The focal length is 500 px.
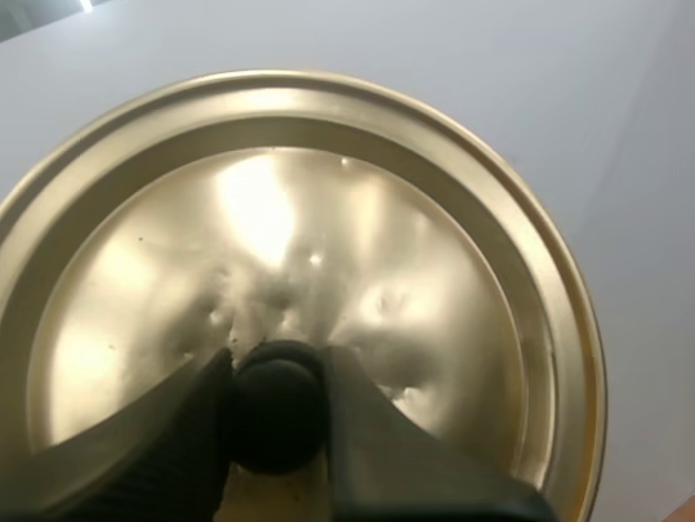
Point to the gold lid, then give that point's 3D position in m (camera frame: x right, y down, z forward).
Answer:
[302,203], at (-0.014, -0.018, 0.157)

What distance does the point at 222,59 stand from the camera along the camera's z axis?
400 millimetres

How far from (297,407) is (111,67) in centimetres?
35.6

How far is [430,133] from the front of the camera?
0.515ft

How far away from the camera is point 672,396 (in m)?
0.635

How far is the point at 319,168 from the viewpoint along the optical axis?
0.522 feet

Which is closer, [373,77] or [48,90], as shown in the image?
[48,90]

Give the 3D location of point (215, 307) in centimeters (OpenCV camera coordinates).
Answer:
(-4.0, 1.4, 15.0)

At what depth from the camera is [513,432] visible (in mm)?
156

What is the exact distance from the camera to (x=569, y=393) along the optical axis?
0.495ft

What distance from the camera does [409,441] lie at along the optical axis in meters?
0.076

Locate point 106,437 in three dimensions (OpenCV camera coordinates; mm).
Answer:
(-38, 28, 77)

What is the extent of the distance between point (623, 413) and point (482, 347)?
0.560 m

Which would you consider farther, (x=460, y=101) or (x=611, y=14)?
(x=611, y=14)

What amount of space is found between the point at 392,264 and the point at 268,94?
0.065 m

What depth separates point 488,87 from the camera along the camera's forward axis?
0.488 meters

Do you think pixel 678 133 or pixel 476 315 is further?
pixel 678 133

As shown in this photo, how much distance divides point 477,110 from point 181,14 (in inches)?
11.05
